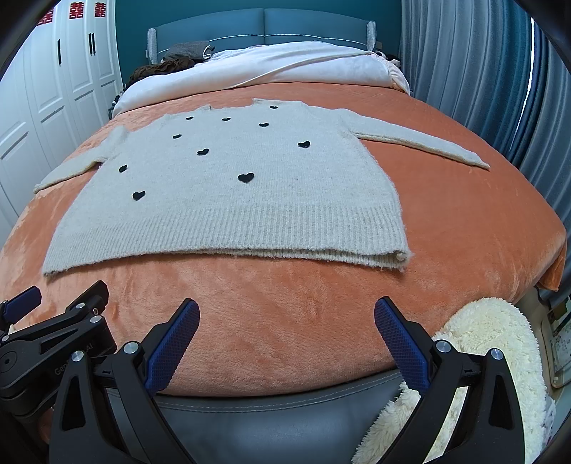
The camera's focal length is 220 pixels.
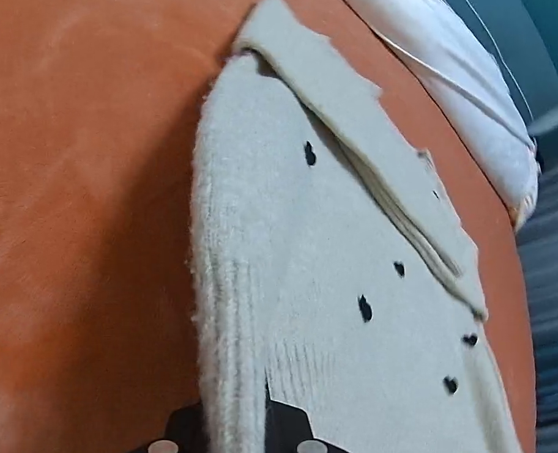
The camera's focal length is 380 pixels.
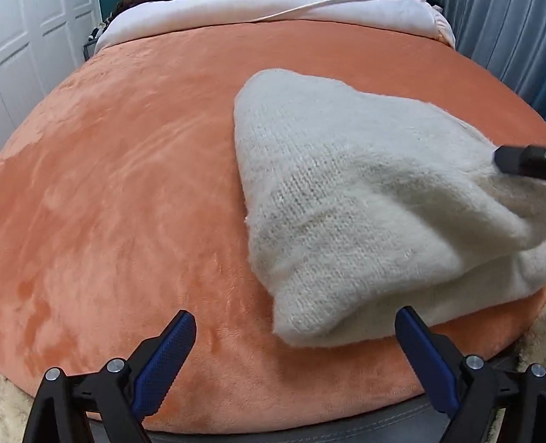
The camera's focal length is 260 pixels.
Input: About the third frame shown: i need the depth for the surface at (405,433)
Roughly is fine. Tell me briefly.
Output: The depth is 13cm.
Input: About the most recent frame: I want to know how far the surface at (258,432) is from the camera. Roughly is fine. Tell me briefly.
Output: That's 13cm.
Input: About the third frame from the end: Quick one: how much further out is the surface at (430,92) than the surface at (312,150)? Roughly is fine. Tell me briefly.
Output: 81cm farther.
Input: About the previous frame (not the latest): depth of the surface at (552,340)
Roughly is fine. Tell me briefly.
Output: Roughly 132cm from the viewpoint.
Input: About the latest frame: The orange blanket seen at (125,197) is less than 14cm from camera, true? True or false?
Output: false
